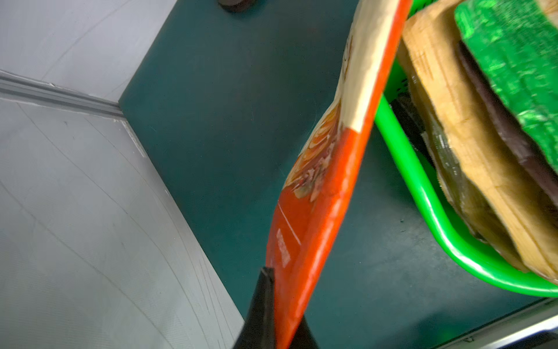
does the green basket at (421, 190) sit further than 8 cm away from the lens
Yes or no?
yes
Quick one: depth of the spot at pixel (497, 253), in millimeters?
around 161 mm
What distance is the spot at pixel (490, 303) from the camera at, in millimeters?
around 234 mm
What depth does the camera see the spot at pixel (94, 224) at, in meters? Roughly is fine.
around 0.34 m
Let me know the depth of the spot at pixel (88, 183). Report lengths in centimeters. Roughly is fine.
around 37 cm
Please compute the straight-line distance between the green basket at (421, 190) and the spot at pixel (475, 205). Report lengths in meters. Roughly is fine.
around 0.05 m
